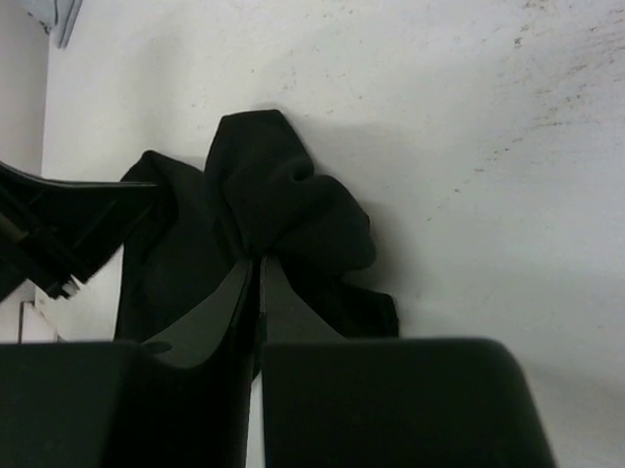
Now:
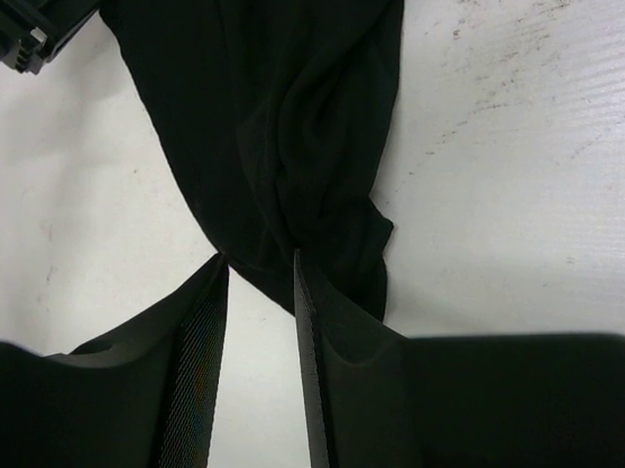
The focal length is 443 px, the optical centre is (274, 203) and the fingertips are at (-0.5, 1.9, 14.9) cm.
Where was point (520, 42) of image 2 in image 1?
[590, 53]
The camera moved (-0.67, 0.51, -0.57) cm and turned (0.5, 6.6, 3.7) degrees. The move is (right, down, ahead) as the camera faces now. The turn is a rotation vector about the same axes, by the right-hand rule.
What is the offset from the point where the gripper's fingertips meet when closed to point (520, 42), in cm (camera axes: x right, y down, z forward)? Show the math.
Same point in image 1: (590, 53)
Lens distortion: small, but the shift is too small to rely on once the turn is undone
Estimated depth: about 16.2 cm
Right of the camera: about 9.1 cm
Down from the camera: about -6.0 cm
From the fingertips = (right, down, depth) - fingertips = (9.1, -6.0, 16.2) - (-0.5, 1.9, 14.9) = (9.6, -7.9, 1.3) cm
Between the fingers? no
